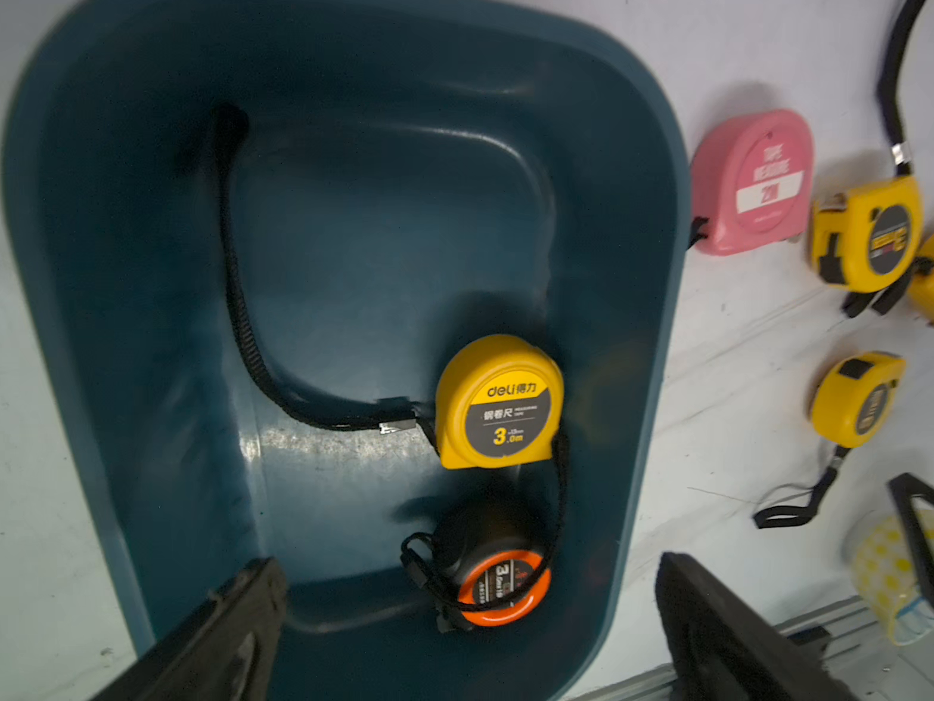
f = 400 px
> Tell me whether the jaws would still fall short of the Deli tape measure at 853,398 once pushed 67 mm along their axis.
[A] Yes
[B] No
A
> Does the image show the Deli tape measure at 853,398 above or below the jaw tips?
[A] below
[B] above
B
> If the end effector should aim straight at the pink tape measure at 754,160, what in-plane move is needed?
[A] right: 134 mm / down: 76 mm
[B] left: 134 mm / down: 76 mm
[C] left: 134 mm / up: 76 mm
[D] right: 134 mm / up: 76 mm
D
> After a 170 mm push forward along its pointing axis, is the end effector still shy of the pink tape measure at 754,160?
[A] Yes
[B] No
B
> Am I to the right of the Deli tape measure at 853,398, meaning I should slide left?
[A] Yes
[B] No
B
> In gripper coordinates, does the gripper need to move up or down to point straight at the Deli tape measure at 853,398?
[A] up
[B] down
B
